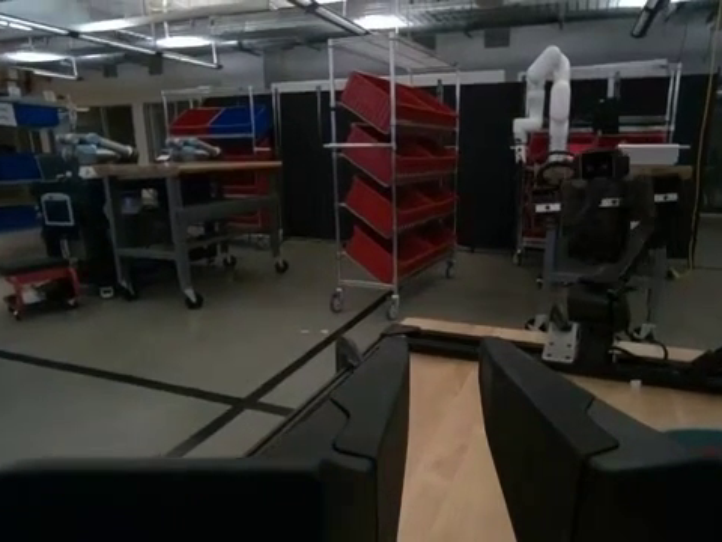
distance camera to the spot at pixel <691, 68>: 434.3 cm.
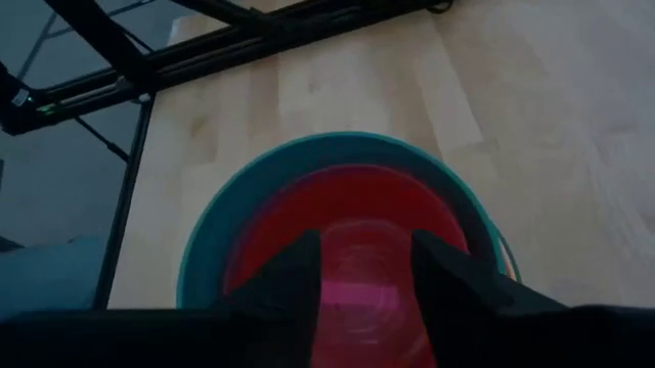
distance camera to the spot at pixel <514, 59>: 36.9 cm.
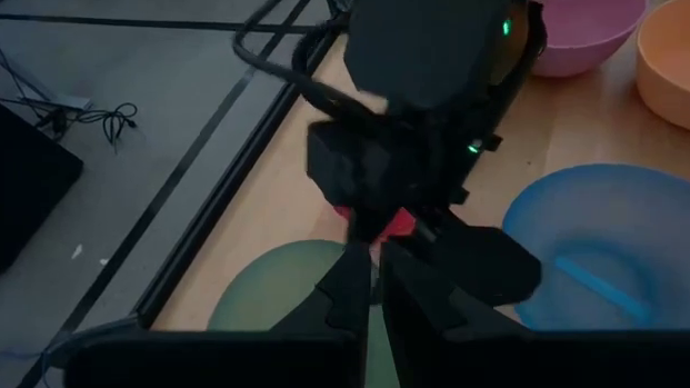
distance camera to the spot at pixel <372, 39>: 15.1 cm.
